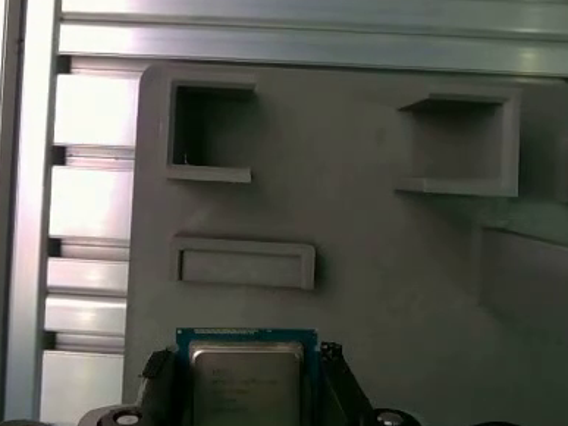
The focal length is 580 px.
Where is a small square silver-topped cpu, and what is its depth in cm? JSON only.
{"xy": [247, 382], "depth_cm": 14.2}
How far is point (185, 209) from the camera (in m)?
0.242
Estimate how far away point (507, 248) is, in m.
0.214
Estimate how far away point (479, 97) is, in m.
0.205
